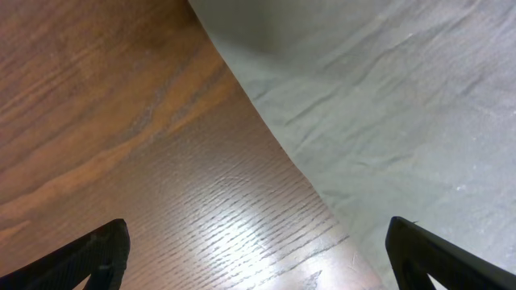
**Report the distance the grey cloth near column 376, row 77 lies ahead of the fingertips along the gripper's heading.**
Depth-wise, along the approach, the grey cloth near column 376, row 77 lies in front of the fingers by 12.3 cm.

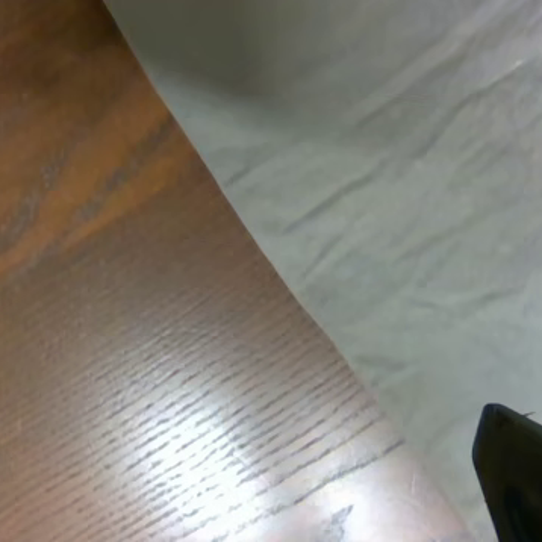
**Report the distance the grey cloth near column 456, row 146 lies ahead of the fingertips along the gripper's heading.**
Depth-wise, along the approach, the grey cloth near column 456, row 146 lies in front of the fingers by 12.3 cm.

